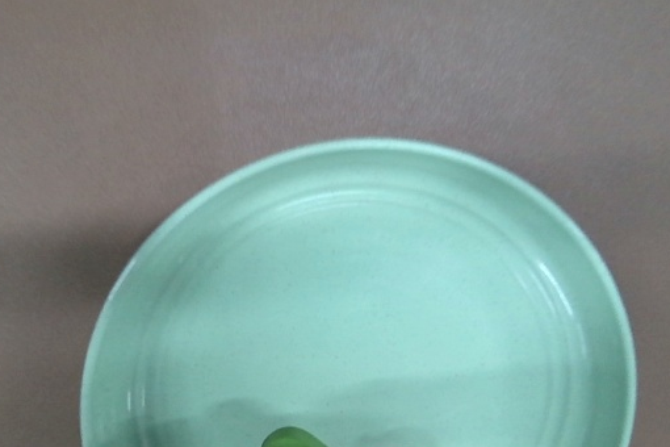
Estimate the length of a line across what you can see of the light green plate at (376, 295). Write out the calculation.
True size ≈ 18.5 cm
Edge pixels: (96, 328), (634, 362)
Size in the image = sqrt((634 - 96)^2 + (362 - 328)^2) = 539 px
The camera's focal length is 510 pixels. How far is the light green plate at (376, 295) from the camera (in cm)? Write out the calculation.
Depth = focal length * true size / size in the image = 510 * 18.5 / 539 = 17.5 cm
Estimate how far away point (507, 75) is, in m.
0.182
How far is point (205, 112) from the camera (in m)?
0.178
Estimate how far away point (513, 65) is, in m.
0.181
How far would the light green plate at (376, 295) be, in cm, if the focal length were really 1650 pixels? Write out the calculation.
Depth = focal length * true size / size in the image = 1650 * 18.5 / 539 = 56.6 cm
